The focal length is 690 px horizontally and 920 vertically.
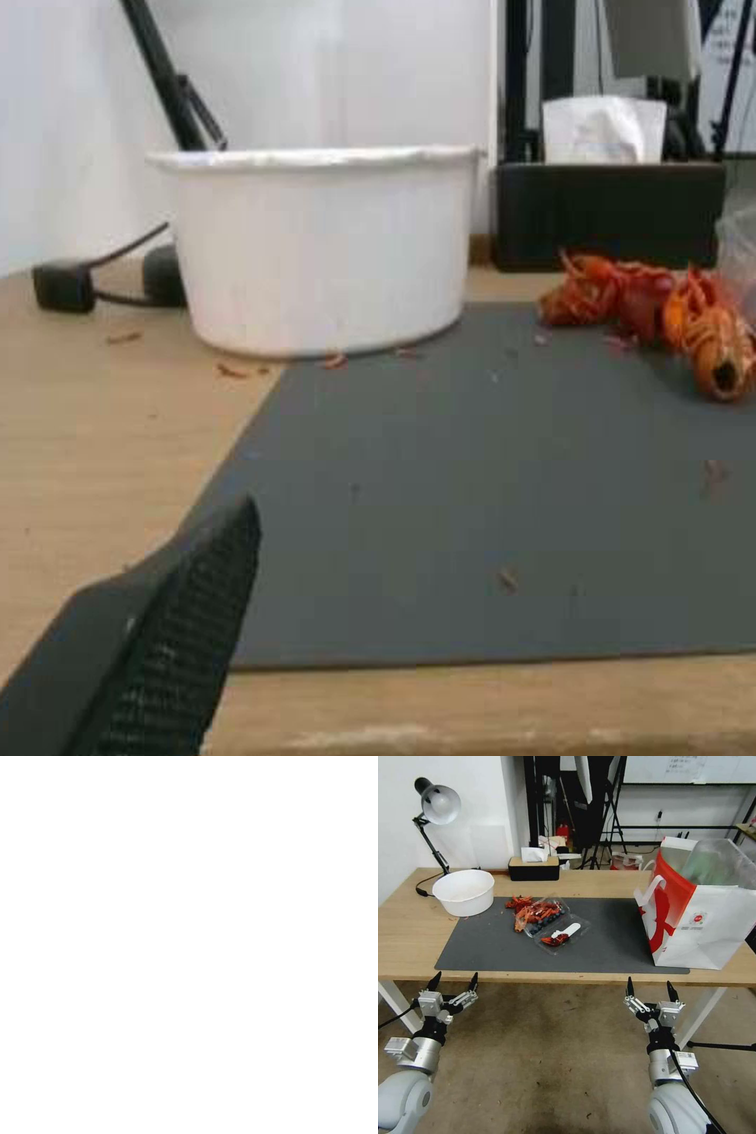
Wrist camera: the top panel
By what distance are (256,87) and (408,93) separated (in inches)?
6.59

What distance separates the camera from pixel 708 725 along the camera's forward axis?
0.151 meters

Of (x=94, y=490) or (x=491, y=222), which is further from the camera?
(x=491, y=222)

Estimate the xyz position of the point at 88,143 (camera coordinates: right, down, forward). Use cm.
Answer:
(-30.7, -18.8, 80.8)

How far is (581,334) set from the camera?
0.453 meters

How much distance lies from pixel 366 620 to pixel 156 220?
0.695 meters

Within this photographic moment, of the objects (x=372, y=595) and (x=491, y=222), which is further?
(x=491, y=222)

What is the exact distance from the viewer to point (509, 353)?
1.387 ft

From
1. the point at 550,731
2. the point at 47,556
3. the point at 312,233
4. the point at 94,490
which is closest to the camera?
the point at 550,731

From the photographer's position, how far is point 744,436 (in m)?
0.291

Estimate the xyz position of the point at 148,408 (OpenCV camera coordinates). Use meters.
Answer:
(-0.117, 0.013, 0.379)

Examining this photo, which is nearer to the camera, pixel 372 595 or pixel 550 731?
pixel 550 731

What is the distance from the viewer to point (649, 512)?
23.7 cm

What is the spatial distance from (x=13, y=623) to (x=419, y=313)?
0.901 ft

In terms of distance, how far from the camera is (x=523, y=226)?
660 millimetres

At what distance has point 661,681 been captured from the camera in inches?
6.51

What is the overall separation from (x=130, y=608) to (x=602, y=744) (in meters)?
0.111

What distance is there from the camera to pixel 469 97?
0.723 m

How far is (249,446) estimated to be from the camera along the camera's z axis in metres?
0.323

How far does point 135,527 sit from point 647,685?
18.8 centimetres

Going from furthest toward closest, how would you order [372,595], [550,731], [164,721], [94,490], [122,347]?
1. [122,347]
2. [94,490]
3. [372,595]
4. [550,731]
5. [164,721]

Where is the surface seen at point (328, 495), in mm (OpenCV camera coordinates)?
(-19, 35, 273)

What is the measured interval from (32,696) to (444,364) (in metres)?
0.343
